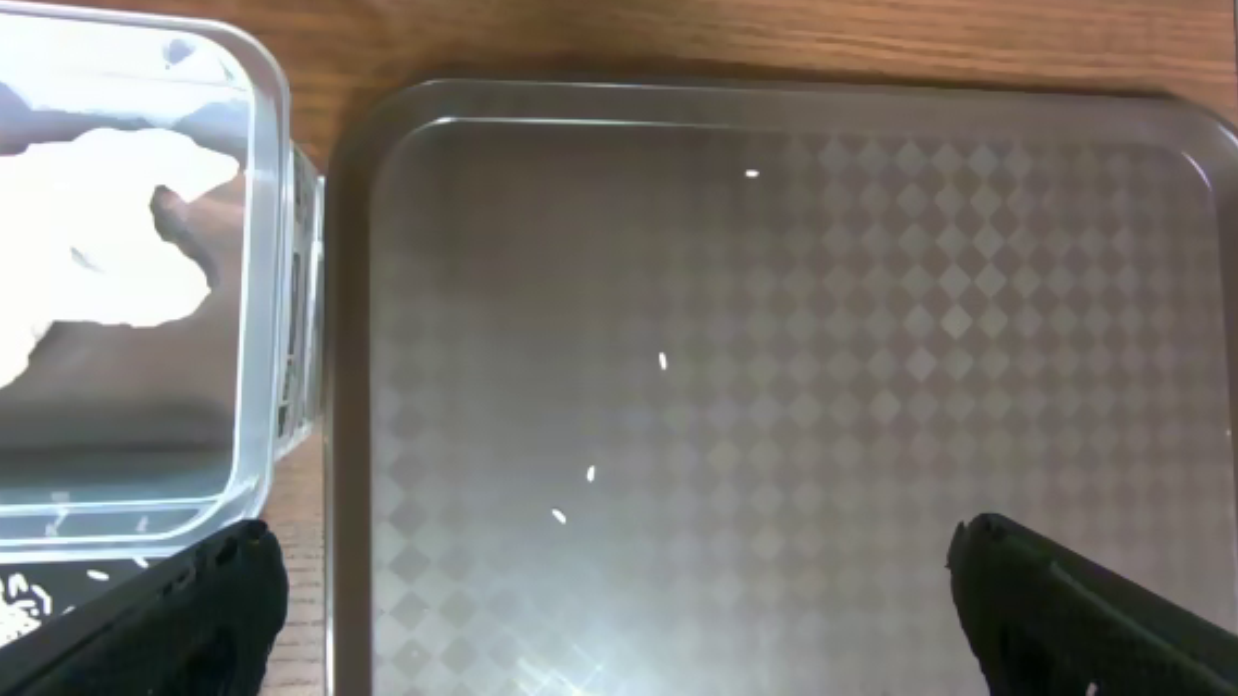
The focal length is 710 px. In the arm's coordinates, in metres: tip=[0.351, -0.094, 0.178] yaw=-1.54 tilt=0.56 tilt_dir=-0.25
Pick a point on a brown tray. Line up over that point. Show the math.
Brown tray: pixel (856, 314)
Going straight down, the gripper lands at: (527, 427)
Offset right in the picture ≈ 0.138 m
Offset up in the picture ≈ 0.048 m
Picture right, in the arm's axes = (cos(yaw), sin(yaw)) = (cos(-1.54), sin(-1.54)) = (0.031, -1.000)
Picture up, in the arm's axes = (-sin(yaw), cos(yaw)) = (1.000, 0.031)
Move = offset right · picture right + offset up · picture up = 0.138 · (0.031, -1.000) + 0.048 · (1.000, 0.031) = (0.052, -0.137) m
New position = tip + move = (0.351, -0.094) + (0.052, -0.137) = (0.403, -0.231) m
Length of the move = √(0.052² + (-0.137)²) = 0.147 m
Lined up already (within 0.02 m)? 0.147 ≥ 0.02, so no
